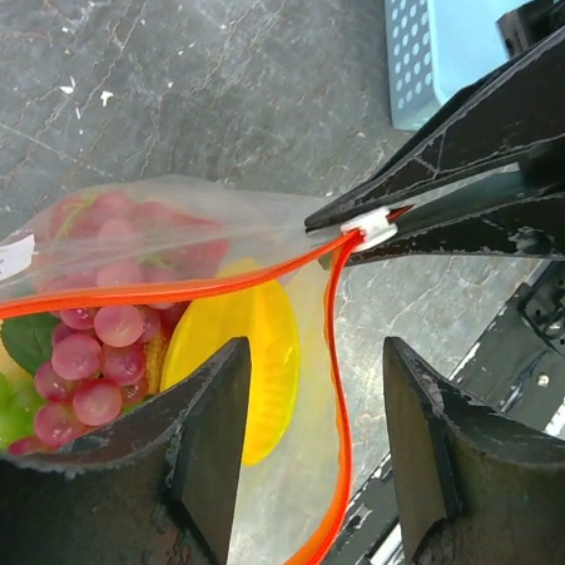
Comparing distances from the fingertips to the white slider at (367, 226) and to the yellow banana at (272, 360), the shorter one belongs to the white slider.
